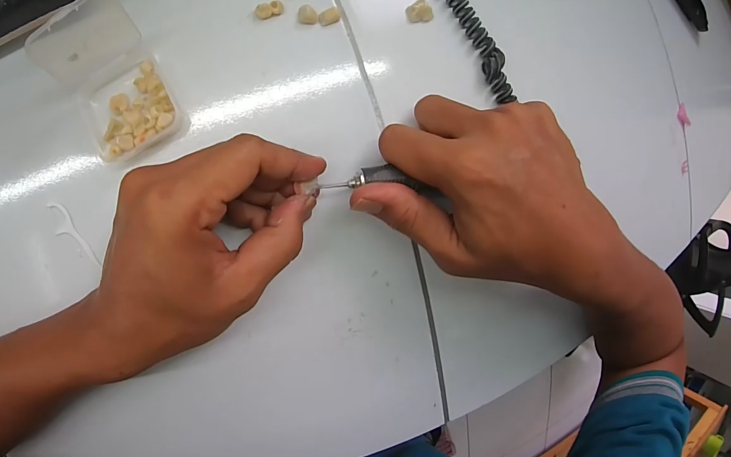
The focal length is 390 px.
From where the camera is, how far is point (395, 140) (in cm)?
20.8

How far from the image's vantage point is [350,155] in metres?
0.236

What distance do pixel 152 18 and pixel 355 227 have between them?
0.611 ft

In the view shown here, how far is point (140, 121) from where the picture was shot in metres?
0.190

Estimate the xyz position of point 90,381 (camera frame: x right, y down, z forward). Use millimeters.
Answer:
(-140, 88, 157)

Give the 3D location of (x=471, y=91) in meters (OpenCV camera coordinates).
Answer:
(0.078, -0.092, 0.252)

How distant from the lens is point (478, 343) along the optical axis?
289mm

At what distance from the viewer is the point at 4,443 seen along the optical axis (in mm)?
160

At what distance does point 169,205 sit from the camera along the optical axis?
139 millimetres

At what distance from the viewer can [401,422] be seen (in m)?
0.282

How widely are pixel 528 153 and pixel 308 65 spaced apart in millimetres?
139

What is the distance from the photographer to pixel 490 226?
18.8 centimetres

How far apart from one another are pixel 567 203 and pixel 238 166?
16.8cm

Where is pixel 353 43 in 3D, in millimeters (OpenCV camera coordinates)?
(-3, -117, 227)

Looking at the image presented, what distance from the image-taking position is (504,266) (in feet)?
0.646

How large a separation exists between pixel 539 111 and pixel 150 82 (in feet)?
0.747
